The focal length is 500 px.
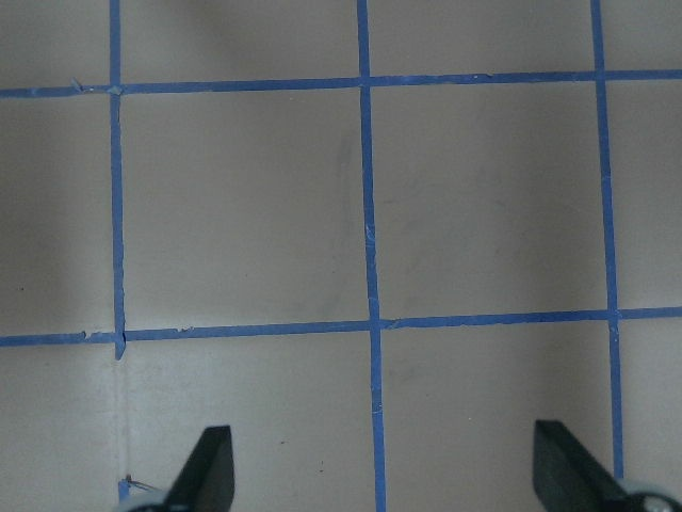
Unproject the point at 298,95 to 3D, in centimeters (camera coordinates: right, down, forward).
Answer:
(-4.4, -15.8, 48.8)

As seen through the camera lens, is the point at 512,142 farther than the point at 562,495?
Yes

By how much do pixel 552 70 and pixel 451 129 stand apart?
119mm

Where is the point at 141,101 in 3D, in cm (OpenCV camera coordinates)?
(-19.7, -15.1, 48.4)

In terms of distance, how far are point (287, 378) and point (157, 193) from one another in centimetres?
22.0

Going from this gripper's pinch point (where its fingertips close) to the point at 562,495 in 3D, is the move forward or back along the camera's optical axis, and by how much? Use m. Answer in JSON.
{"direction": "back", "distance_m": 0.034}

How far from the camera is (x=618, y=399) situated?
0.493 metres

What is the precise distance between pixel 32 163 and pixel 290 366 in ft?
1.045

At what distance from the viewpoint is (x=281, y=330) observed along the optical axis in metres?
0.485

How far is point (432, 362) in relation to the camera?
1.602 feet

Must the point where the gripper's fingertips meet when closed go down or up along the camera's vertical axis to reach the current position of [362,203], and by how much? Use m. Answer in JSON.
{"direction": "up", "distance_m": 0.110}

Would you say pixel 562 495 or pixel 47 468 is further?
pixel 47 468

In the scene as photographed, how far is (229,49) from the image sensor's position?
1.599 ft

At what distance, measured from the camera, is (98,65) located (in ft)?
1.584

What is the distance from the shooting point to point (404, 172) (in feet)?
1.609

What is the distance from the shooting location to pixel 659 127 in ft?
1.636

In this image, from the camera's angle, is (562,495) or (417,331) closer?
(562,495)

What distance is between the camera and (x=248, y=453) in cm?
48.2

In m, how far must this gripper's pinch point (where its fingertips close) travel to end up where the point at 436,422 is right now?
0.353

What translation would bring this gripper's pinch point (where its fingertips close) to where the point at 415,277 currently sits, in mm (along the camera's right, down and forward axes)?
(59, -36, 329)

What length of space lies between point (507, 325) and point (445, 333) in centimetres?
6.2

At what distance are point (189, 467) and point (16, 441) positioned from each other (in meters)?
0.468

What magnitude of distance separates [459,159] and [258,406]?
1.028 ft

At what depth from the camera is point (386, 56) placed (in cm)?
49.2

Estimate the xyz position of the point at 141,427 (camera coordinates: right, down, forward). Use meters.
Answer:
(-0.195, 0.165, 0.479)
